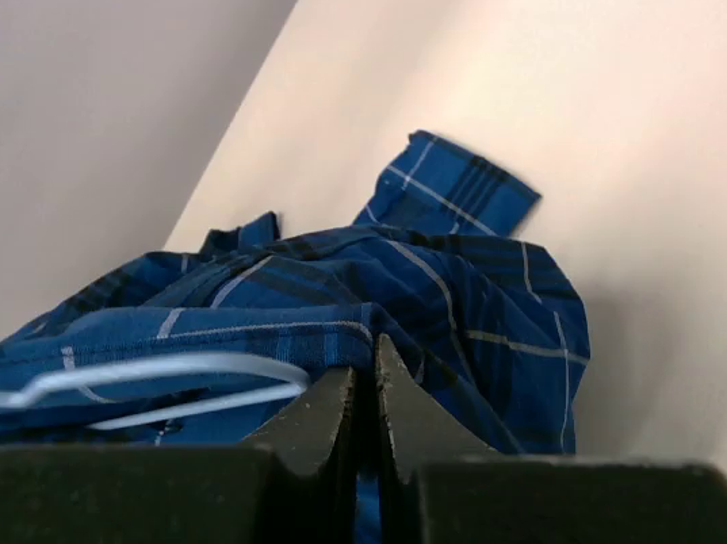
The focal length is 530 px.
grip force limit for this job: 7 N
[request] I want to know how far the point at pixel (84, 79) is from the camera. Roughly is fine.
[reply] Roughly 0.65 meters
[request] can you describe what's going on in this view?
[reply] a crumpled blue plaid cloth, maybe a shirt, is lying on a pale surface with a greyish area off to the upper left. dark gripper jaws come in from the bottom and meet at the fabric, and a blurry white strip or cord shows at the lower left.
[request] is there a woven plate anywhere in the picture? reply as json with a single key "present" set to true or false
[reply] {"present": false}
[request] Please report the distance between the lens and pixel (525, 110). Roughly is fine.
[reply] Roughly 0.42 meters
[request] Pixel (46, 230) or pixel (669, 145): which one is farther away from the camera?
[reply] Pixel (46, 230)
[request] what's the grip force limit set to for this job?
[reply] the grip force limit is 7 N.
